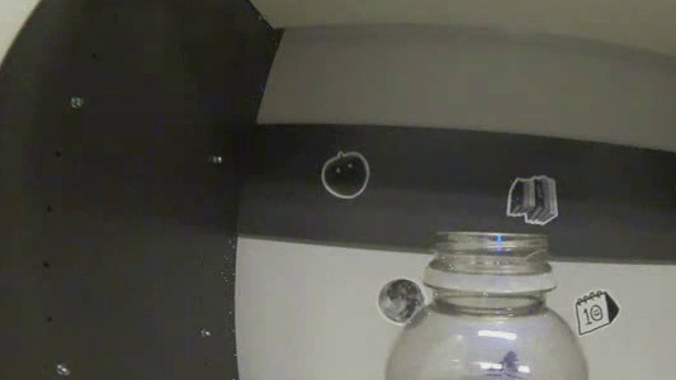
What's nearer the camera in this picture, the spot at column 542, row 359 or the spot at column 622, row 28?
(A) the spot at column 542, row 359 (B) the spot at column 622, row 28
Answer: (A) the spot at column 542, row 359
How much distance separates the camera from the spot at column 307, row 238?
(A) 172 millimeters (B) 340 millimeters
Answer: (B) 340 millimeters
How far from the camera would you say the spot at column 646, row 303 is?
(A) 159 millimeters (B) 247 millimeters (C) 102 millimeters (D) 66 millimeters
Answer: (B) 247 millimeters
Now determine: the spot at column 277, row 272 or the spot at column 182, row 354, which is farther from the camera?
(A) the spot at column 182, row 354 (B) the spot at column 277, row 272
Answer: (B) the spot at column 277, row 272
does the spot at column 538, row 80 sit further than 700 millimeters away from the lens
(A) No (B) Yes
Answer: (A) No
